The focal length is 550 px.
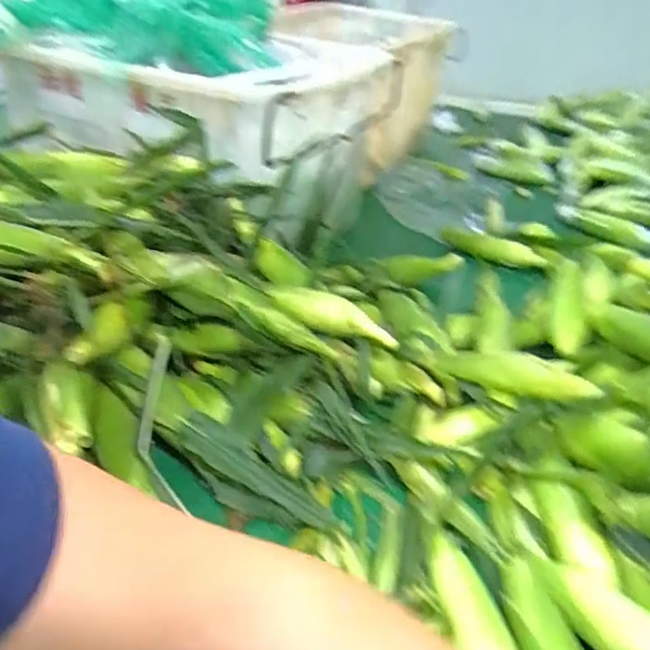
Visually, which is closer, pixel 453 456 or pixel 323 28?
pixel 453 456

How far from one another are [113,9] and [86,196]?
0.365 metres

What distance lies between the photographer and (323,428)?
690 millimetres

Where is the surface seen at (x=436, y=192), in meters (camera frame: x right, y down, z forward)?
(0.298, -0.355, 1.464)

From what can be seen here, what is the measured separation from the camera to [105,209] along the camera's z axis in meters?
0.682

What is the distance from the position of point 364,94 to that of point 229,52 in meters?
0.239

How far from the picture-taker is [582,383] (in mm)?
678

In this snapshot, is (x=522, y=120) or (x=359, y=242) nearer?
(x=359, y=242)

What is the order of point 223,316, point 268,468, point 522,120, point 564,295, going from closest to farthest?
point 268,468
point 223,316
point 564,295
point 522,120

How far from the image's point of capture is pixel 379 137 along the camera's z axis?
1.610m

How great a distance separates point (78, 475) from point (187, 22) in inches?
33.28

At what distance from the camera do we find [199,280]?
70.4cm

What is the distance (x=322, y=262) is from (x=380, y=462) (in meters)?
0.435

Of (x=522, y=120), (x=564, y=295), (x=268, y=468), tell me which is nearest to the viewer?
(x=268, y=468)

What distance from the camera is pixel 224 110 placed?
0.806 meters

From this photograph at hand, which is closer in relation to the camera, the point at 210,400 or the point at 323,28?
the point at 210,400

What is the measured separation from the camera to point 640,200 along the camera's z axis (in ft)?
4.581

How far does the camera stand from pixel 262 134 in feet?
2.917

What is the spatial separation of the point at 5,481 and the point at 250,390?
0.525 meters

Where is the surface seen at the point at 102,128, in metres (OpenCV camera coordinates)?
(-0.366, -0.323, 0.900)

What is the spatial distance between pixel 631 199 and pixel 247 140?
3.400 feet

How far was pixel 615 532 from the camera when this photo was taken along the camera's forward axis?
0.574 metres

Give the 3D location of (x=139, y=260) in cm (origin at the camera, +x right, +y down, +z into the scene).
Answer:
(-22.5, -7.9, 66.5)
